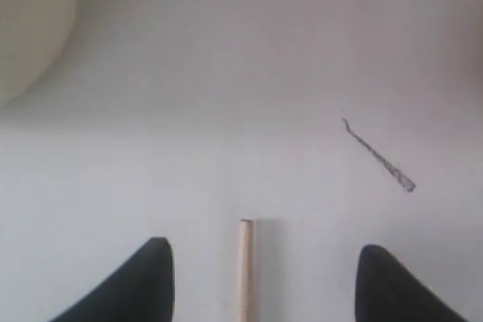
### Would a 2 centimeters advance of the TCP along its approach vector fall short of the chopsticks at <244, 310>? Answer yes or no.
yes

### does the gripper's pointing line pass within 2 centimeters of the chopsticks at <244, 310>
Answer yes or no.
no

